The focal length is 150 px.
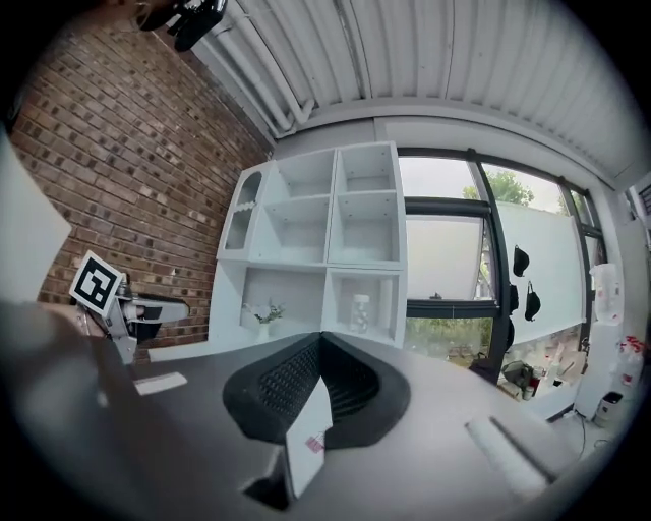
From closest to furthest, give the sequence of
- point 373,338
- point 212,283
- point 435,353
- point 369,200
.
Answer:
point 373,338, point 369,200, point 212,283, point 435,353

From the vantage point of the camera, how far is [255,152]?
1176 millimetres

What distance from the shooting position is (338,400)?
0.258 ft

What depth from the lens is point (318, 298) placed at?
0.891 metres

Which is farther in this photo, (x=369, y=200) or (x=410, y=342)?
(x=410, y=342)

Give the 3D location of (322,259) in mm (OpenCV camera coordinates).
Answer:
(-9, 14, 876)

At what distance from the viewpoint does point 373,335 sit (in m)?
0.533

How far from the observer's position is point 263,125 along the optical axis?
1.201m

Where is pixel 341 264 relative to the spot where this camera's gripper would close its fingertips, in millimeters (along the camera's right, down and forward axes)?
(71, -29, 472)

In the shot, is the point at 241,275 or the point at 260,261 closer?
the point at 260,261

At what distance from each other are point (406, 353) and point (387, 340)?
19.27 inches

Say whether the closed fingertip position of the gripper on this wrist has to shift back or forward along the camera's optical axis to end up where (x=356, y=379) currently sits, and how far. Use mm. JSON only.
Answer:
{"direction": "back", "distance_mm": 37}

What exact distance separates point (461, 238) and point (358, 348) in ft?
4.994

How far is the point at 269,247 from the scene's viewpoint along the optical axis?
0.860 meters

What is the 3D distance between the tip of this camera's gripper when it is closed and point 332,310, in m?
0.554

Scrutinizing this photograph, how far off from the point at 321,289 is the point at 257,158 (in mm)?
1303

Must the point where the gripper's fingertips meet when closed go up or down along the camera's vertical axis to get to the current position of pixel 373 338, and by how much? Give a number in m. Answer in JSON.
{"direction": "down", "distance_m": 0.232}

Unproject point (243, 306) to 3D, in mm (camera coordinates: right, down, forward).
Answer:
(-583, 355, 1006)

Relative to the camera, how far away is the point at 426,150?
1208mm

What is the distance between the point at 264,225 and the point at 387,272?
668mm

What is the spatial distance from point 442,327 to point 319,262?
1.134m

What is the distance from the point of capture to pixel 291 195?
1.045 m

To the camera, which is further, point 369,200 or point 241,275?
point 241,275

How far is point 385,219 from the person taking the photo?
2.613 feet

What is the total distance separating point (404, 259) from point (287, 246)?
2.289ft

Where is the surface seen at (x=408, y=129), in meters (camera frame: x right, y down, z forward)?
(0.772, -1.178, 1.063)

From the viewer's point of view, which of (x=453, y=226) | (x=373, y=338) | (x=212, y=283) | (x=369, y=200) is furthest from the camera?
(x=453, y=226)
